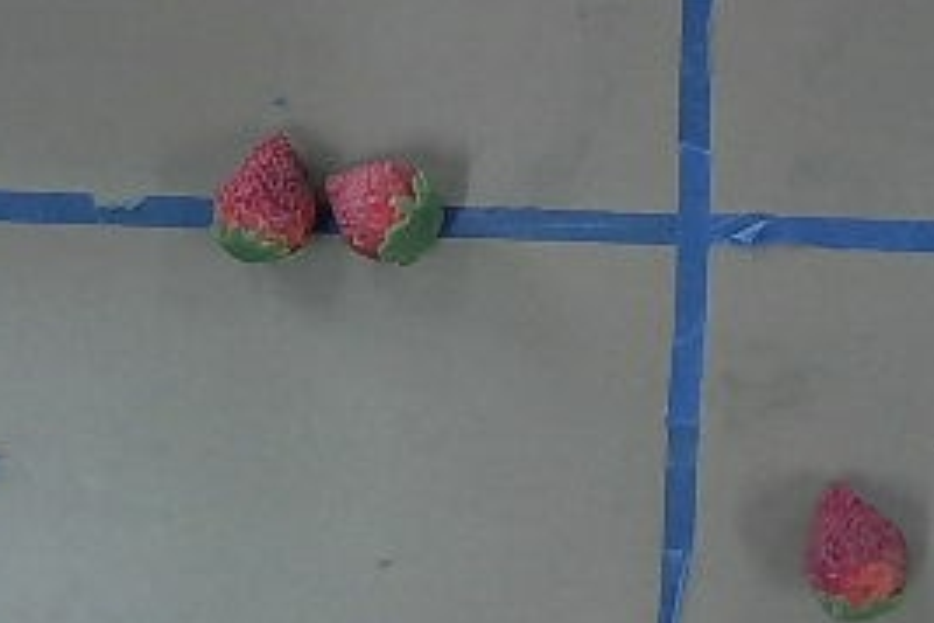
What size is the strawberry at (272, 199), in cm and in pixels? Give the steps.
True size: about 3.1 cm
Opposite edges: (215, 228), (308, 181)
Size in pixels = sqrt((308 - 215)^2 + (228 - 181)^2) = 104 px
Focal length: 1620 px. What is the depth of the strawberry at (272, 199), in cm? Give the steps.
Distance = focal length * true size / size in pixels = 1620 * 3.1 / 104 = 48.3 cm
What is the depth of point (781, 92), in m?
0.51
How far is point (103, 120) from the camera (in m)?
0.51
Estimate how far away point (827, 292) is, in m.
0.51
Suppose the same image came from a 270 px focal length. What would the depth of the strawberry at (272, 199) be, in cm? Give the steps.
Distance = focal length * true size / size in pixels = 270 * 3.1 / 104 = 8.0 cm
